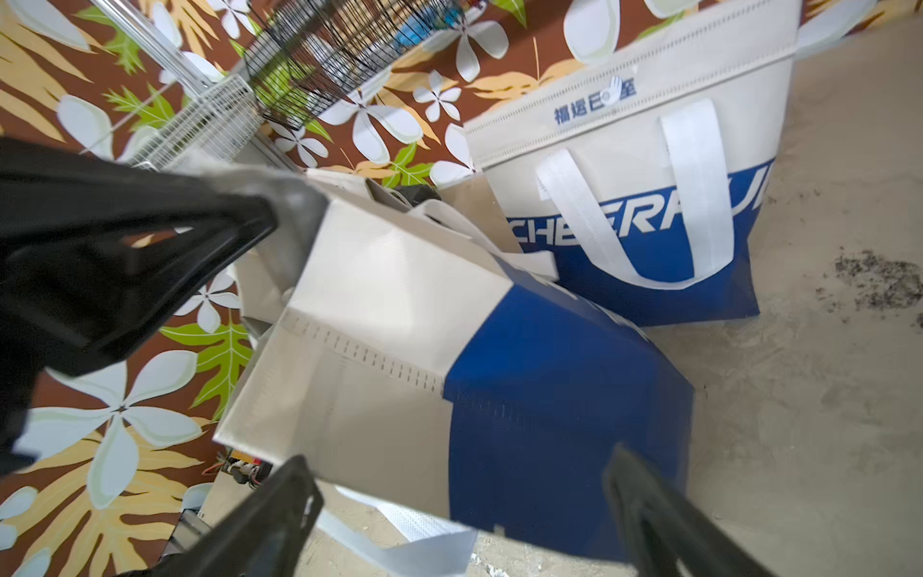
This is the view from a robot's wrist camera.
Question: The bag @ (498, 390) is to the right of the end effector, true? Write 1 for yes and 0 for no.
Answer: 1

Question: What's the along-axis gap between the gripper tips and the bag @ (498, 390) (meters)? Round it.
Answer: Around 0.06 meters forward.

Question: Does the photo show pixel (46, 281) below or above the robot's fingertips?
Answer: In the photo, pixel (46, 281) is above the robot's fingertips.

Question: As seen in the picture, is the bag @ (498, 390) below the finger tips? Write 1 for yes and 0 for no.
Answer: 0.

